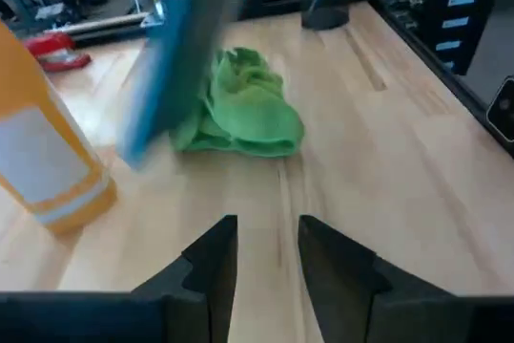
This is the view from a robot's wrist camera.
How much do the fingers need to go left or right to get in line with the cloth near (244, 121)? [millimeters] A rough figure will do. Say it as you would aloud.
seven millimetres to the left
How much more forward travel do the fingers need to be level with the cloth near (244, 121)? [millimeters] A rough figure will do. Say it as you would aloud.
two hundred twelve millimetres
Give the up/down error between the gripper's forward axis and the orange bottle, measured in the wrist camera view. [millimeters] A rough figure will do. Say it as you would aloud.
twenty-two millimetres up
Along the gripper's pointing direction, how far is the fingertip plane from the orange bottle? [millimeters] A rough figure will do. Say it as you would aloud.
one hundred twenty-one millimetres
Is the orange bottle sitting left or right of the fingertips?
left
